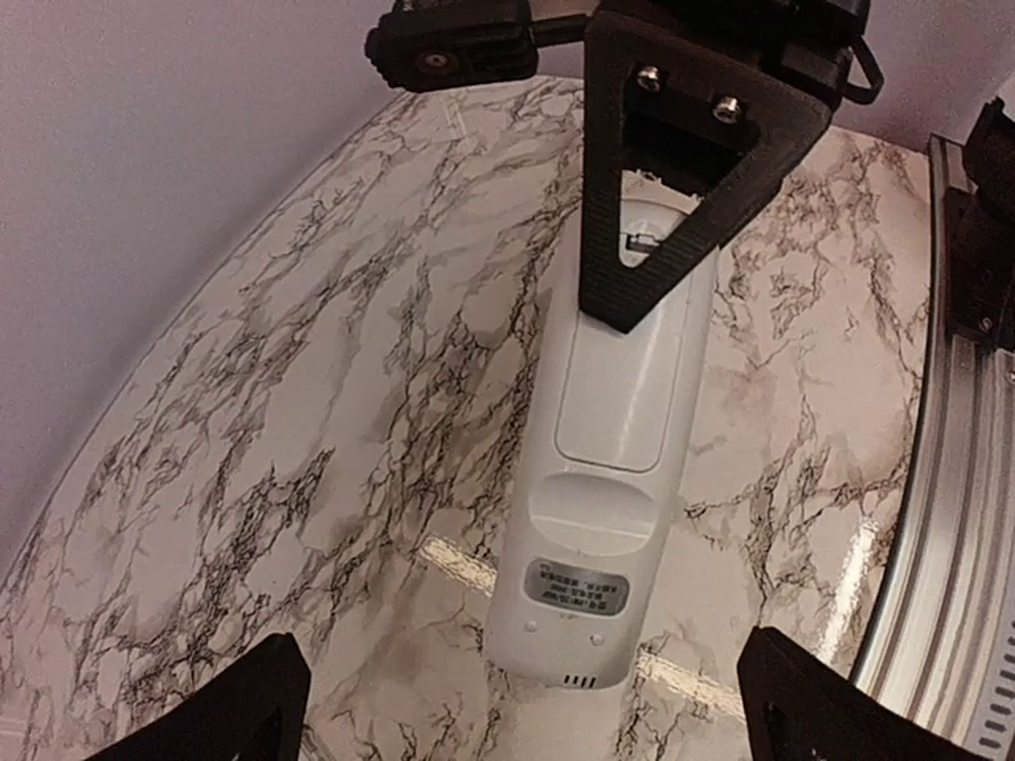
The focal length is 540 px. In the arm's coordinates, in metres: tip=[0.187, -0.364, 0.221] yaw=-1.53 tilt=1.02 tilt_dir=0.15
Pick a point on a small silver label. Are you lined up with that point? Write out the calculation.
Small silver label: at (568, 587)
Where the gripper would land, going straight down: (555, 680)
Offset right in the picture ≈ 0.006 m
Offset up in the picture ≈ 0.024 m
Picture right, in the arm's axes = (cos(yaw), sin(yaw)) = (cos(-1.53), sin(-1.53)) = (0.041, -0.999)
Picture up, in the arm's axes = (-sin(yaw), cos(yaw)) = (0.999, 0.041)
Move = offset right × picture right + offset up × picture up = 0.006 × (0.041, -0.999) + 0.024 × (0.999, 0.041) = (0.024, -0.005) m
Goal = tip + move = (0.187, -0.364) + (0.024, -0.005) = (0.211, -0.369) m
Distance to move = √(0.024² + (-0.005)²) = 0.025 m
Lined up (within 0.02 m)? 0.025 ≥ 0.02, so no
